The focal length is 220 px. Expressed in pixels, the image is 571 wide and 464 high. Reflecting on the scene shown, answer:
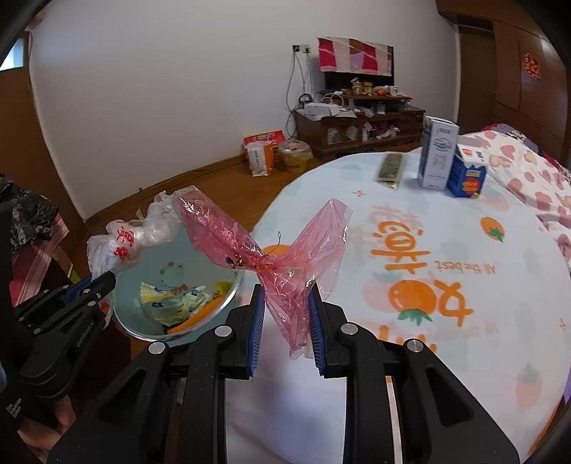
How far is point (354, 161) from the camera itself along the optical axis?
16.37 inches

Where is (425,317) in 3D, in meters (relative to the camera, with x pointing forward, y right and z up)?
(0.175, 0.142, -0.082)

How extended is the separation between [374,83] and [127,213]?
271.0 cm

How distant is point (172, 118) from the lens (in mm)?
1515

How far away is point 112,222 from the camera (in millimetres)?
171

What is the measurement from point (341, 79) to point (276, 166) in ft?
3.54

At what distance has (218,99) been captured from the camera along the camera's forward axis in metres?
1.57

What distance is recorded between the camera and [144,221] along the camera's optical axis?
0.630 ft

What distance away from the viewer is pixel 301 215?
0.30 m

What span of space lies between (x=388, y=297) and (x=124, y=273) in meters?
0.38

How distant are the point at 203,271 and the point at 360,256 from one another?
0.991ft

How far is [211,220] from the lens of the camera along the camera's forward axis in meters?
0.13

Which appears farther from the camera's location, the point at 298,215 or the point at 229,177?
the point at 229,177

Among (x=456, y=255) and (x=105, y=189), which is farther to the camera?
(x=105, y=189)

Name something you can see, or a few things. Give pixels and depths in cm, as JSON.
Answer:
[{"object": "pink cellophane wrapper", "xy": [271, 257], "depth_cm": 13.2}]

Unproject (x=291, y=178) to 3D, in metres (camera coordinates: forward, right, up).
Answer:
(1.638, 0.067, 0.423)

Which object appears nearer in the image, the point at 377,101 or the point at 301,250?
the point at 301,250

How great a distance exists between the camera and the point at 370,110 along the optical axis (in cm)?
171.3
